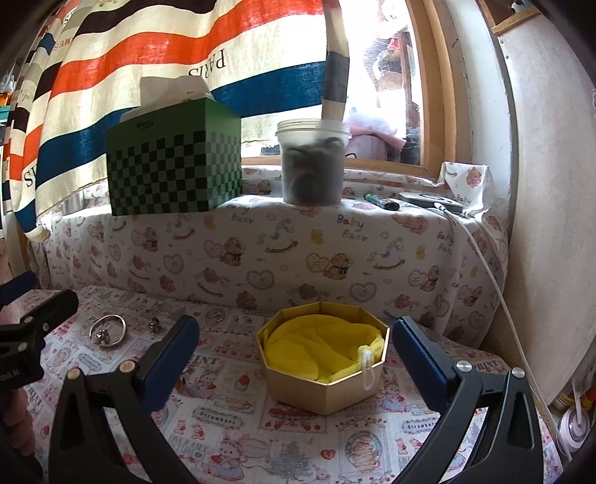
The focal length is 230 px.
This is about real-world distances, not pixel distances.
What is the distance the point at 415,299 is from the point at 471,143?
306mm

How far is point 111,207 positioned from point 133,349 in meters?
0.201

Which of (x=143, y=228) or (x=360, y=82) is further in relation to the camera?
(x=360, y=82)

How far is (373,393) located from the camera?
162 millimetres

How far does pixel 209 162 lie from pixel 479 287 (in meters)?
0.408

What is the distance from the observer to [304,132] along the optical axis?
9.23 inches

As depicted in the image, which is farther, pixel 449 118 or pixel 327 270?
pixel 449 118

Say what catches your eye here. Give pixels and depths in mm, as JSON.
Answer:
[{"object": "yellow cloth pouch", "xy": [320, 350], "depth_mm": 211}, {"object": "white drawstring", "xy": [367, 365], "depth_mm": 147}, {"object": "octagonal gift box", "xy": [324, 387], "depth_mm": 139}]

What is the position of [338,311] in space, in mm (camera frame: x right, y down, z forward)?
(48, 69, 251)

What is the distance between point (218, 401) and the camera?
0.160 metres

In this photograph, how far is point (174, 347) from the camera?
0.077m

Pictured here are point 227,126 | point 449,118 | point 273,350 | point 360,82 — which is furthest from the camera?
point 360,82

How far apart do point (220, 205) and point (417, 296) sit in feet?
0.933

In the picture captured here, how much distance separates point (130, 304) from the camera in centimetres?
27.7

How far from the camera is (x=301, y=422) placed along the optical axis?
5.72 inches

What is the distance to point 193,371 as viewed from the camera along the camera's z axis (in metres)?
0.192

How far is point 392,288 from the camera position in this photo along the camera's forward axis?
0.275 metres

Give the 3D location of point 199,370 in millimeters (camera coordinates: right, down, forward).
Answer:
(-98, 121, 194)
